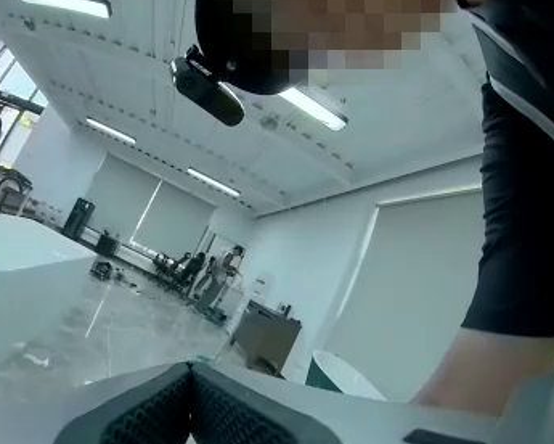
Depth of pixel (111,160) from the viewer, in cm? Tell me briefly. The distance between the lens and pixel (111,160) is 446.0 centimetres.
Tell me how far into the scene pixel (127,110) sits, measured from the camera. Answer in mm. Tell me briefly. From where the picture was taken, pixel (127,110) is about 3740 millimetres away.
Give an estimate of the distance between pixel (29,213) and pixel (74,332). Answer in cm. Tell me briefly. From pixel (29,213) to pixel (74,332) it is 470.9 centimetres.
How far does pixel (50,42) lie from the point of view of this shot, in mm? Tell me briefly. The camera is separated from pixel (50,42) by 1957 millimetres.
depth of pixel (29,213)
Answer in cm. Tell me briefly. The distance from the camera to pixel (29,213) is 356.2 centimetres.
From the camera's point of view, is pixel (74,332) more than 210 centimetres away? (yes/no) No.
